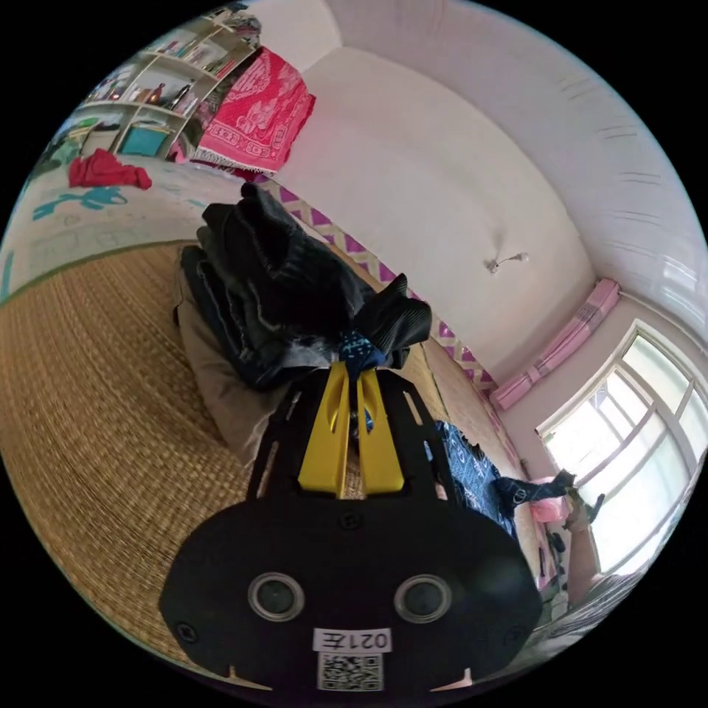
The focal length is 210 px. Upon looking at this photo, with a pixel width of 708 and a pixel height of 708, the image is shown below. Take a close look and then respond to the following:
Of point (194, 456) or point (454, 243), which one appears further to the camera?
point (454, 243)

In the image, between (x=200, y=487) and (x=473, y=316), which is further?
(x=473, y=316)

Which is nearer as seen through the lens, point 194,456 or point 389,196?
point 194,456

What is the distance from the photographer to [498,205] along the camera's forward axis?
1.260 m

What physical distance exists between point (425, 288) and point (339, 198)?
109.5cm

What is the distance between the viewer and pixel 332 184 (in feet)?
4.586

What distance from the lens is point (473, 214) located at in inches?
53.51

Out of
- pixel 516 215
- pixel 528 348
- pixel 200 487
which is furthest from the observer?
pixel 528 348

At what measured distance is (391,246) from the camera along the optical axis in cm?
161.3

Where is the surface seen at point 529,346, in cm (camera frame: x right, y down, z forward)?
(186.9, -15.6, 179.2)

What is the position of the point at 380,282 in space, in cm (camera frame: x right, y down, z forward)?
(19.9, -68.9, 174.6)

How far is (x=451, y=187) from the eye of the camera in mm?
1276

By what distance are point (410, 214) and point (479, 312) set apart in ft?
3.568

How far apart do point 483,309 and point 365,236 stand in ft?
4.167

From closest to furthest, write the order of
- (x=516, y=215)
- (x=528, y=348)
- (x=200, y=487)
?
(x=200, y=487)
(x=516, y=215)
(x=528, y=348)

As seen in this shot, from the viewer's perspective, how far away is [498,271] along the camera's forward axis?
1.546 meters

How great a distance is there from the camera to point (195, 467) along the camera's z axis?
0.150 m

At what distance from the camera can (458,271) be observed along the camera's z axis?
63.88 inches

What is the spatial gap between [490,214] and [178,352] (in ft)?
7.147

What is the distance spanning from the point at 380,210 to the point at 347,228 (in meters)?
0.320

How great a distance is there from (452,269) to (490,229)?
531 mm

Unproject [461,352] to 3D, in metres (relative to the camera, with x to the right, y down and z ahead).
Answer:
(1.032, -0.085, 1.921)

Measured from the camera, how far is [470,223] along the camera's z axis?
1401 mm
